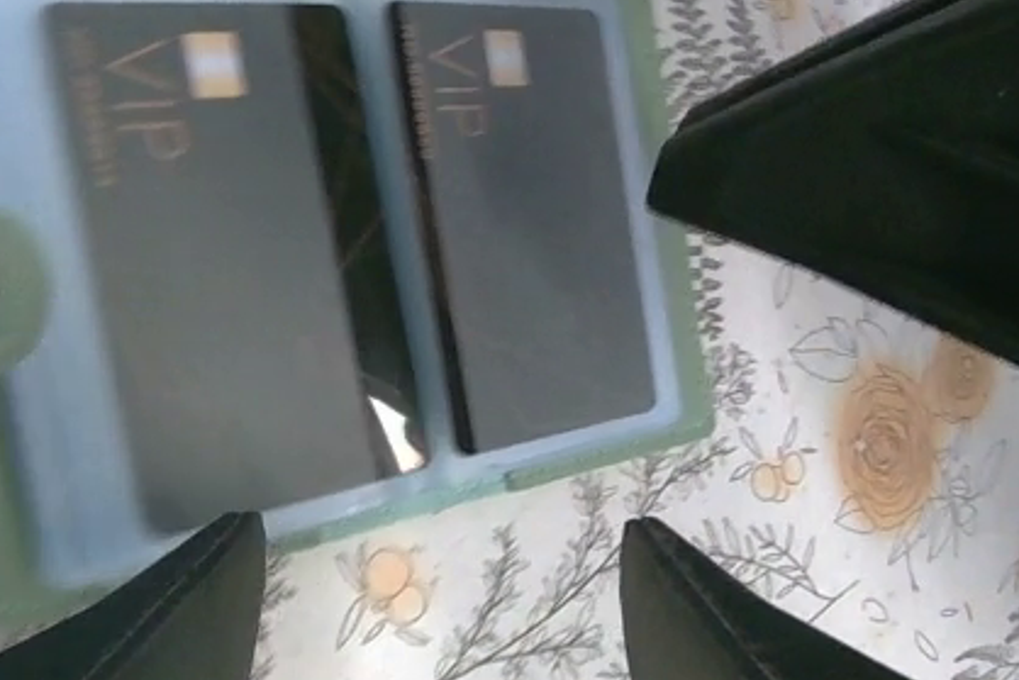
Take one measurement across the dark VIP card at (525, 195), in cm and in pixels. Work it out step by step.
Real size: about 8.5 cm
Opposite edges: (495, 5), (563, 429)
Size in the image = sqrt((563 - 495)^2 + (429 - 5)^2) = 429 px
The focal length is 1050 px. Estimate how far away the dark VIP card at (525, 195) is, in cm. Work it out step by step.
Depth = focal length * real size / size in the image = 1050 * 8.5 / 429 = 20.8 cm
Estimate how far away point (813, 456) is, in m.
0.266
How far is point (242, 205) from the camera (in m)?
0.177
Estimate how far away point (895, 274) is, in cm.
15.9
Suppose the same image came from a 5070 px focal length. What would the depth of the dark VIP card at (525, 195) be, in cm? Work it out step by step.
Depth = focal length * real size / size in the image = 5070 * 8.5 / 429 = 100.5 cm
